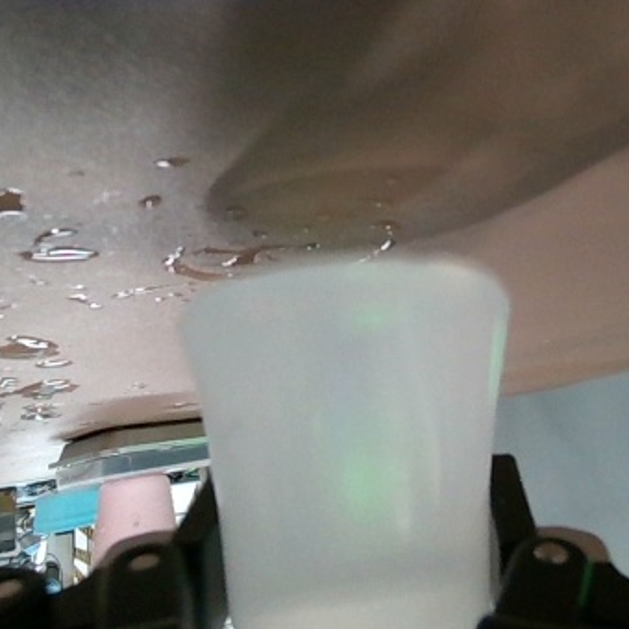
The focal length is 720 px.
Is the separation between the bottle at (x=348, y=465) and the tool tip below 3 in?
yes

